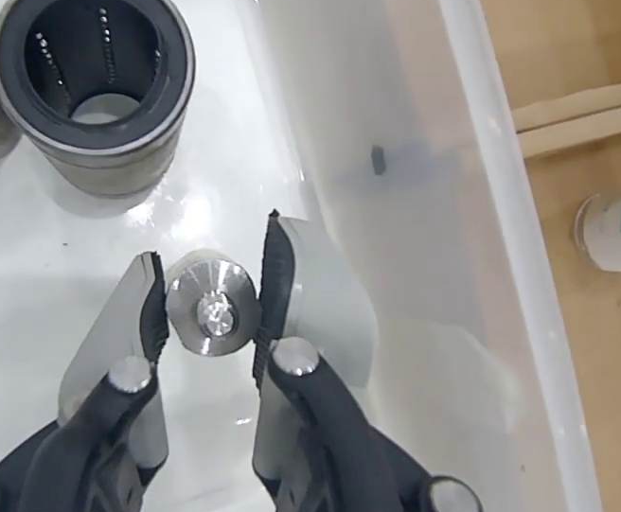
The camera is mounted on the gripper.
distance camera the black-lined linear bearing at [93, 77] About 152 mm.
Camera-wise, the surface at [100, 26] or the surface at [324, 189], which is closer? The surface at [100, 26].
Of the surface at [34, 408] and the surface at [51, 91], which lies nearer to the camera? The surface at [51, 91].
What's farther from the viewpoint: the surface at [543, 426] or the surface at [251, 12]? The surface at [251, 12].
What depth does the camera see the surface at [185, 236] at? About 184 mm.
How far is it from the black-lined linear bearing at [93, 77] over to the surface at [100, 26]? About 35 mm.
